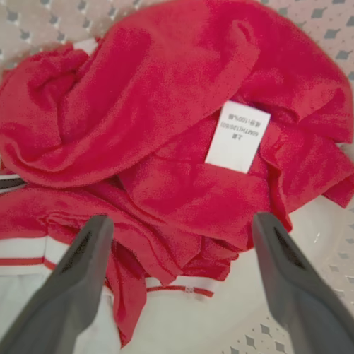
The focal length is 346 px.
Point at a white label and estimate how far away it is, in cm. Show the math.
Position in the image: (237, 135)
Endpoints: (228, 168), (248, 106)
Span in the image = sqrt((248 - 228)^2 + (168 - 106)^2) = 65 px
Actual span: about 3.2 cm
Distance from the camera = focal length * actual span / span in the image = 346 * 3.2 / 65 = 17.0 cm
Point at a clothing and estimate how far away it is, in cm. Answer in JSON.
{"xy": [161, 88], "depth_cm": 15.8}
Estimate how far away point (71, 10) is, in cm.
14.0
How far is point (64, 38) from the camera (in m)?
0.16
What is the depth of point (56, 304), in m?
0.07
